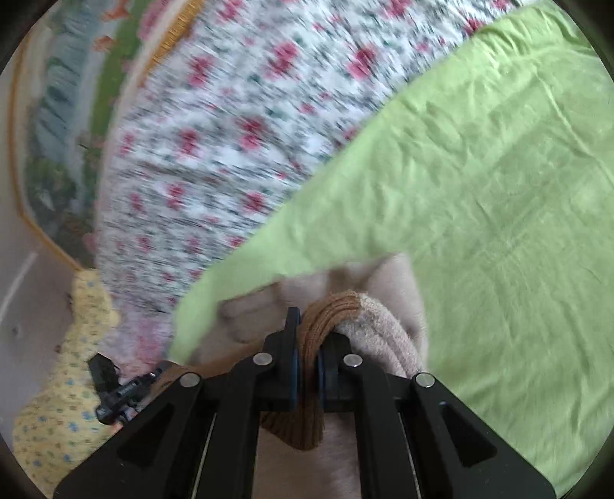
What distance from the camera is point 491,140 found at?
14.4 centimetres

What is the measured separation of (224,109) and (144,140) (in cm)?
15.3

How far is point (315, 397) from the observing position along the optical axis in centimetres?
8.2

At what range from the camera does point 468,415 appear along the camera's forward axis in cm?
4.6

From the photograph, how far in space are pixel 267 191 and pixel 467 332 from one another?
0.315 metres

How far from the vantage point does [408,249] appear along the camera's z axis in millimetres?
183

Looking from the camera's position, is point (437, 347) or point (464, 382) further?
point (437, 347)

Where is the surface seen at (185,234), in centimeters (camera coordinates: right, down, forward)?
(-23.2, -3.7, 41.5)

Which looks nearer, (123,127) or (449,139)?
(449,139)

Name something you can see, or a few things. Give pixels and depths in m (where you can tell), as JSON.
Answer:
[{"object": "green sheet", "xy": [499, 192], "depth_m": 0.128}, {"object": "yellow cloth", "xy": [65, 403]}]

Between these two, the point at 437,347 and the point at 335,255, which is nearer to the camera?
the point at 437,347

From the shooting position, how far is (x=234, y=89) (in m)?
0.245

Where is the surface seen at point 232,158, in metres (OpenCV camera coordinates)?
(-0.103, -0.135, 0.307)

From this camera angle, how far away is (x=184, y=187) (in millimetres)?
338

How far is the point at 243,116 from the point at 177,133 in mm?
109

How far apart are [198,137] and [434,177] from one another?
303mm

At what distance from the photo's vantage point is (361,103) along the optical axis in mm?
252

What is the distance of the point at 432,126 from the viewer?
199mm
